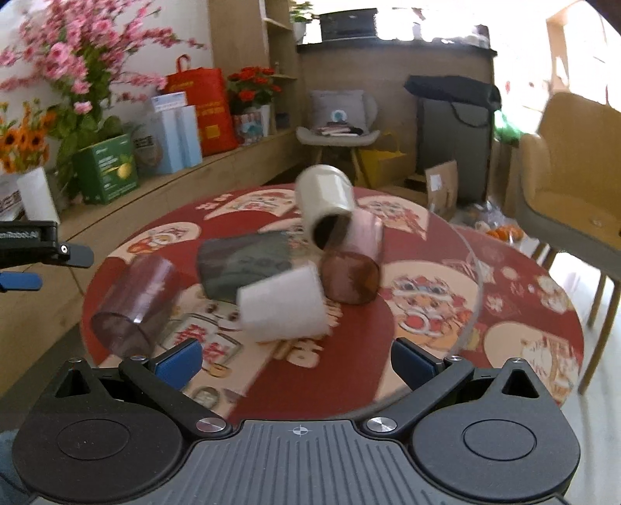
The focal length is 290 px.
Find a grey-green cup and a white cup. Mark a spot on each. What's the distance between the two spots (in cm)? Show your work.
Grey-green cup: pixel (243, 264), depth ≈ 26.6 cm
White cup: pixel (285, 306), depth ≈ 21.7 cm
Difference across the image ≈ 5.3 cm
Depth difference = 26.6 − 21.7 = 4.9 cm
Distance = √(difference across the image² + depth difference²) = √(5.3² + 4.9²) = 7.2 cm
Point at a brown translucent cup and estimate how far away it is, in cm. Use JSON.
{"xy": [353, 264], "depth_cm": 25.4}
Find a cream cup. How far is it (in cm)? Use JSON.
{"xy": [326, 204], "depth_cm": 33.3}
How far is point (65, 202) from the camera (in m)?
0.759
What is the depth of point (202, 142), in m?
1.072
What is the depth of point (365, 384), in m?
0.203
